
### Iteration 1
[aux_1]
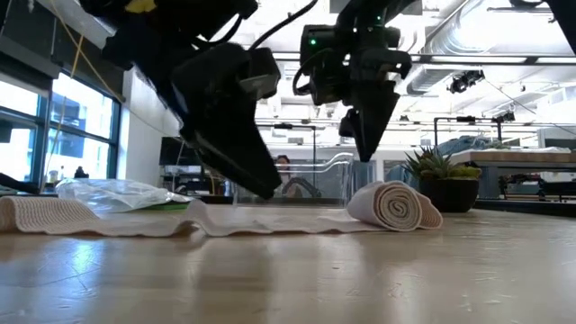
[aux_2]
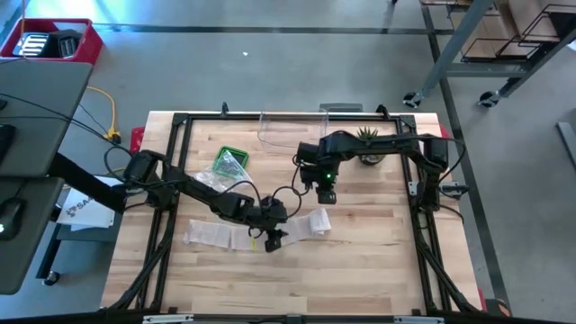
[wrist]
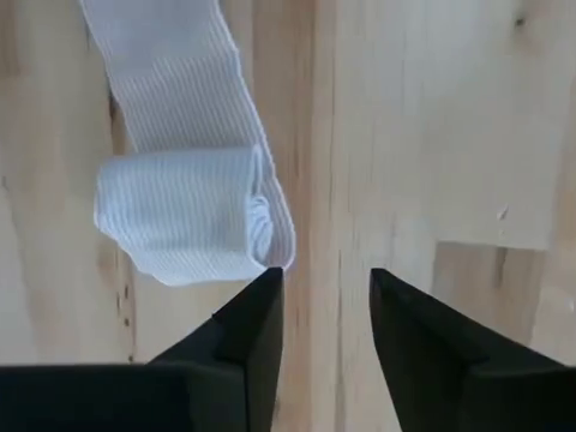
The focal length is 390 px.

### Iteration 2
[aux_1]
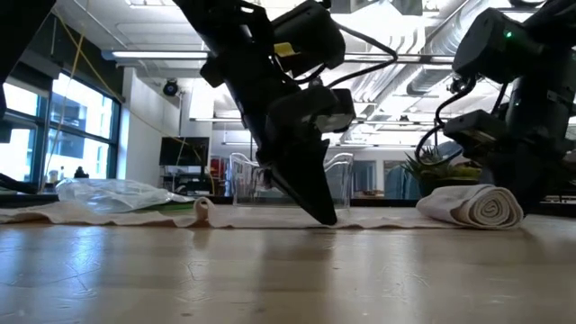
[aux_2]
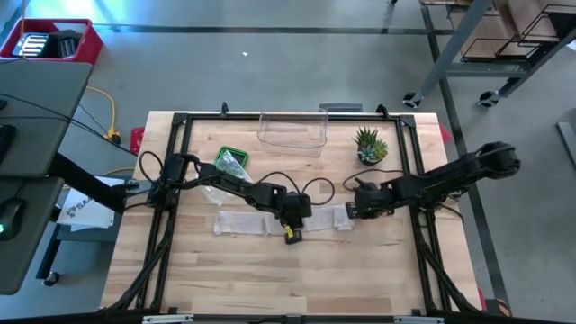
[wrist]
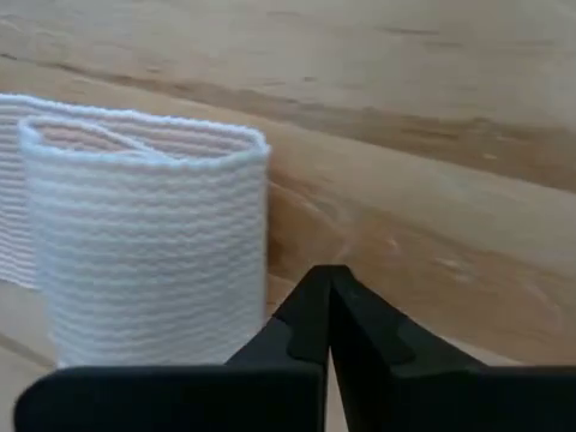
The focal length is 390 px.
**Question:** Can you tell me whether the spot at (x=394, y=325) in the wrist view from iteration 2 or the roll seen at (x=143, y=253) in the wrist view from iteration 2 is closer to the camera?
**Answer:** spot at (x=394, y=325) in the wrist view from iteration 2

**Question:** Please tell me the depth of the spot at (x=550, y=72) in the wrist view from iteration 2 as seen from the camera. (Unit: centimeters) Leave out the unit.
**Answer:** 7.2

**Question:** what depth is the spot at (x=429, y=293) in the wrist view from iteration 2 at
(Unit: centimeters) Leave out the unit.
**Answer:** 9.5

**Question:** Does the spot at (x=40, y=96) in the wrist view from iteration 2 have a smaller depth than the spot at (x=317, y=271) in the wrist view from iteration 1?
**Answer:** Yes

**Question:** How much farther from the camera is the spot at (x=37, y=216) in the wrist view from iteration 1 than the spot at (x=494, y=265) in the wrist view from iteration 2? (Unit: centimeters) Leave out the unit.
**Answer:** 16.1

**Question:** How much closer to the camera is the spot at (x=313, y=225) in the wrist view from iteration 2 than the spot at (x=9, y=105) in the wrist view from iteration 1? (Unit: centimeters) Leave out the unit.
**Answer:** 13.5

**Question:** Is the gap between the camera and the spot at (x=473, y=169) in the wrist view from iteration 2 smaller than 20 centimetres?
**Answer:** Yes

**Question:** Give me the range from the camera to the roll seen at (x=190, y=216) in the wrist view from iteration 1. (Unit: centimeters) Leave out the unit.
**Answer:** 17.3

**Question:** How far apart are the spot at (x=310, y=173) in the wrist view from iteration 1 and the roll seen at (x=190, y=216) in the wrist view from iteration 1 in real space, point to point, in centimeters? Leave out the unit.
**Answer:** 5.9

